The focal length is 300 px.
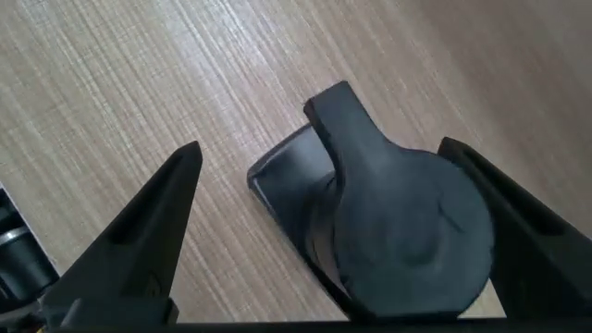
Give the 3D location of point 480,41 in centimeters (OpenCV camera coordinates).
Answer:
(12.3, -8.2, 19.8)

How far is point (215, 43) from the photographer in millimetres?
168

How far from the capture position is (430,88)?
0.186m

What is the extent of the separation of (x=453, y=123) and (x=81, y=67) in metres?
0.212

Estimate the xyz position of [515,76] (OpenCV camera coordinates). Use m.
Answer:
(0.146, -0.059, 0.198)

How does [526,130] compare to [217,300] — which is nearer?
[217,300]

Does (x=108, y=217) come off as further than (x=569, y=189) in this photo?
No

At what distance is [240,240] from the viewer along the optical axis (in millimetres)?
155

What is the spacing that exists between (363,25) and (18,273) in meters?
0.226

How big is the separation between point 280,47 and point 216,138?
0.212ft

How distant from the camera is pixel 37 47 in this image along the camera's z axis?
153 mm

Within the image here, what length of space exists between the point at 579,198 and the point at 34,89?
32.2cm

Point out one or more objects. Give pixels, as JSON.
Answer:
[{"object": "dark bottle", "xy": [398, 231]}]

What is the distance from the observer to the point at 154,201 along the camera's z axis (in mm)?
87

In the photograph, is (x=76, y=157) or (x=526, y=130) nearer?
(x=76, y=157)

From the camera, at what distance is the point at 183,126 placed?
0.159m

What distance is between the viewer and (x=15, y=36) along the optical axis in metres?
0.152

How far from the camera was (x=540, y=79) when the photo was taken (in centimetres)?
20.1
